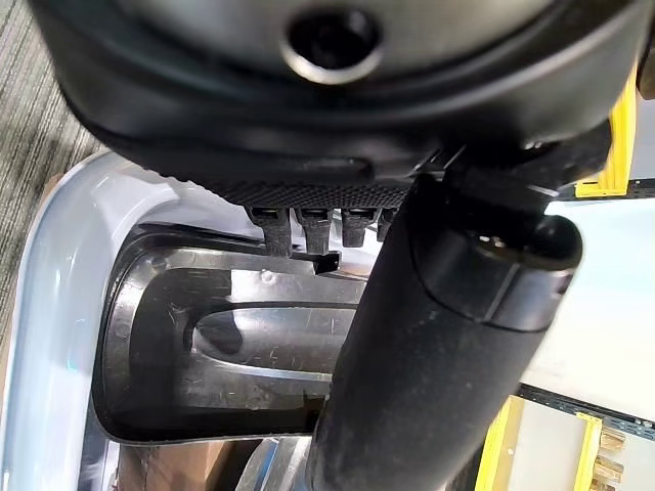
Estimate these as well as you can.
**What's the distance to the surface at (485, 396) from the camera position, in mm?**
71

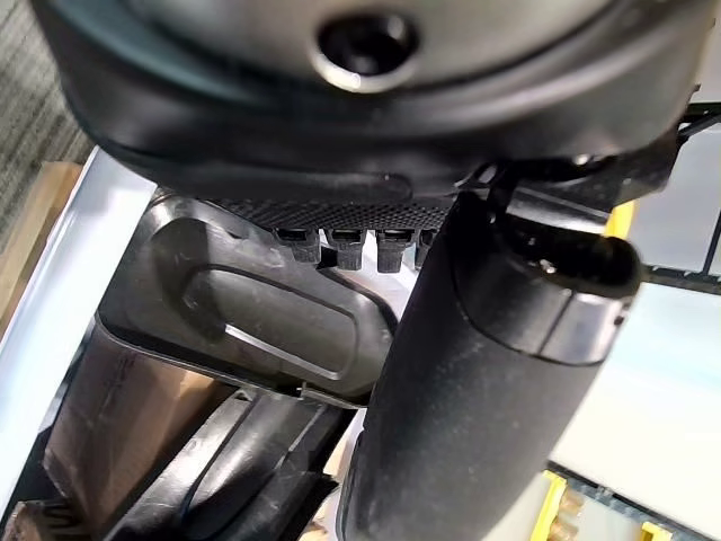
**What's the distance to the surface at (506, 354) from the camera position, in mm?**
64

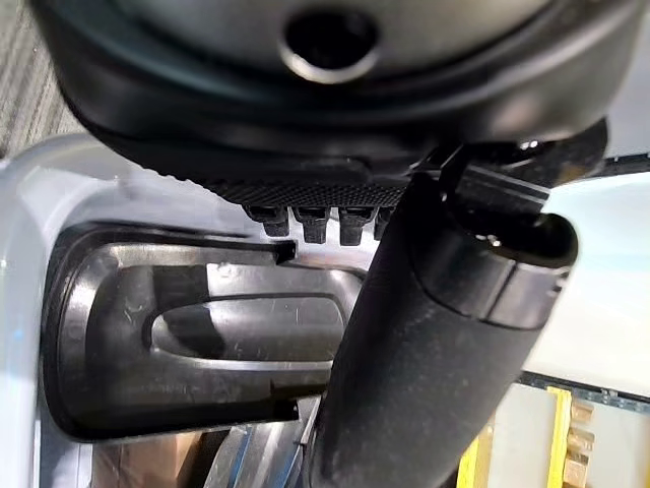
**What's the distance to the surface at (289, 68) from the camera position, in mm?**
45

